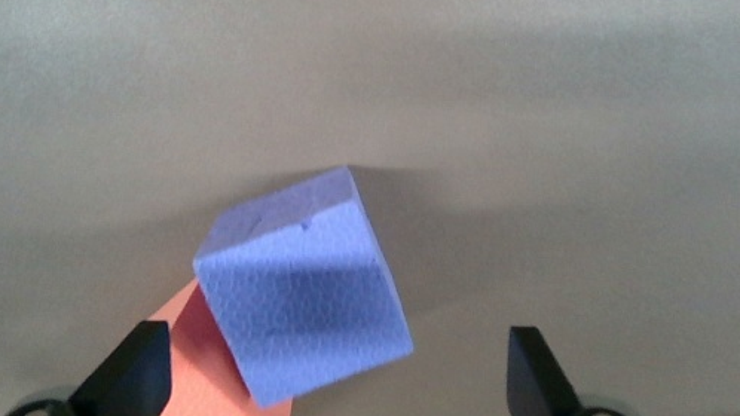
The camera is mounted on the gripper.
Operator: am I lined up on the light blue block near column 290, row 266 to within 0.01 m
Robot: nope
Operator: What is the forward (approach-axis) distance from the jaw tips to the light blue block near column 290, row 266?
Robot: about 2.8 cm
